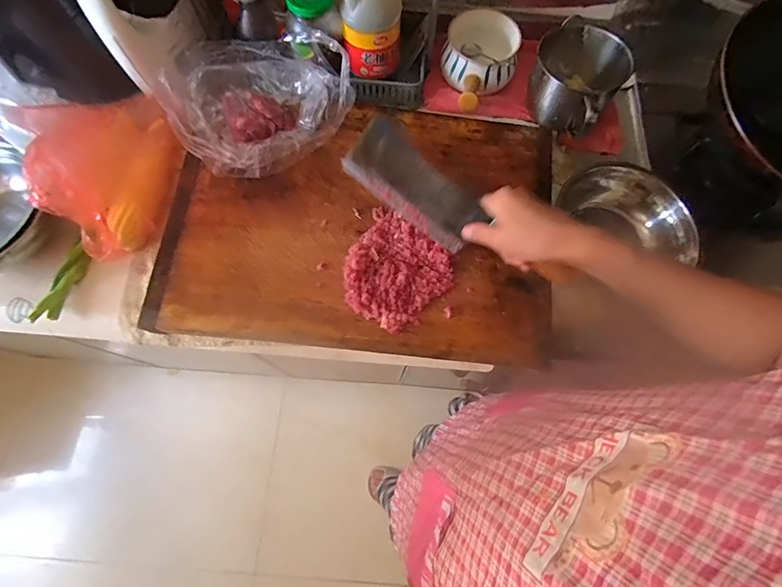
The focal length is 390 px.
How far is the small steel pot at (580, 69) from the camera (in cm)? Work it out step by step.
Edges: (608, 30), (536, 123)
Physical span ≈ 18.9 cm
Apparent span = sqrt((608 - 536)^2 + (123 - 30)^2) = 118 px
Distance = focal length * physical span / apparent span = 390 * 18.9 / 118 = 62.5 cm
